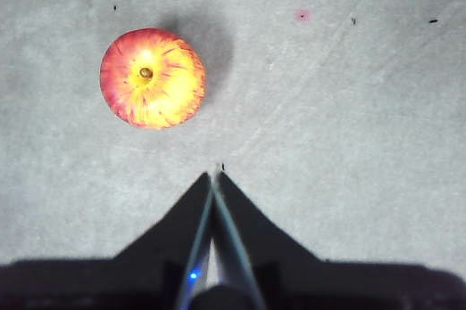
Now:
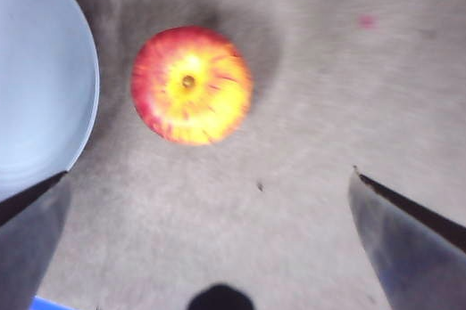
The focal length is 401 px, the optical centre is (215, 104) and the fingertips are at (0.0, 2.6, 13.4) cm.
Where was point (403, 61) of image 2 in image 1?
[333, 45]
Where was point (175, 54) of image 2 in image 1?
[133, 50]
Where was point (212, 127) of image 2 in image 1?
[167, 109]
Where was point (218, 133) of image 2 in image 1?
[173, 113]
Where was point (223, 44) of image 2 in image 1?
[174, 40]
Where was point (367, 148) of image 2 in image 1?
[310, 123]
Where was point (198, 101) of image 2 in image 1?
[154, 87]
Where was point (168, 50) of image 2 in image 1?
[127, 47]
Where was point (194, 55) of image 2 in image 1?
[149, 50]
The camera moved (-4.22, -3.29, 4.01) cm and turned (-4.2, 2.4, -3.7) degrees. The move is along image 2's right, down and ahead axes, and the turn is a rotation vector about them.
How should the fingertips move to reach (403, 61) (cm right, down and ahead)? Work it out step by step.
Same point in image 1: (333, 45)
Lens distortion: small
With the camera's turn undone = (333, 45) rotated by (4.2, -2.4, 3.7) degrees = (321, 23)
Shift in x = 321 - 403 = -82 px
Pixels from centre = 321 - 215 = 106 px
Depth = (focal length × move right - pixels from centre × move ahead) / shift = (401 × (-4.22) - 106 × 4.01) / (-82) = (-1692.22 - 425.06) / (-82) = -2117.28 / (-82) = 25.8 cm
Right of the camera = (x - centre x) × depth / focal length = (403 - 215) × 25.8 / 401 = 12.1 cm
Down from the camera = (y - centre y) × depth / focal length = (61 - 104) × 25.8 / 401 = -2.8 cm
From the fingertips = (right, down, depth) - fingertips = (12.1, -2.8, 25.8) - (0.0, 2.6, 13.4) = (12.1, -5.4, 12.4) cm
Would closing now pinch that exact spot? no
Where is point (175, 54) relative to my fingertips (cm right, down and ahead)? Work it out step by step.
Same point in image 1: (133, 50)
Lens distortion: small
With the camera's turn undone = (133, 50) rotated by (4.2, -2.4, 3.7) degrees = (119, 13)
Shift in x = 119 - 175 = -56 px
Pixels from centre = 119 - 215 = -96 px
Depth = (focal length × move right - pixels from centre × move ahead) / shift = (401 × (-4.22) - (-96) × 4.01) / (-56) = (-1692.22 - (-384.96)) / (-56) = -1307.26 / (-56) = 23.3 cm
Right of the camera = (x - centre x) × depth / focal length = (175 - 215) × 23.3 / 401 = -2.3 cm
Down from the camera = (y - centre y) × depth / focal length = (54 - 104) × 23.3 / 401 = -2.9 cm
From the fingertips = (right, down, depth) - fingertips = (-2.3, -2.9, 23.3) - (0.0, 2.6, 13.4) = (-2.3, -5.5, 9.9) cm
Would closing now pinch that exact spot? no
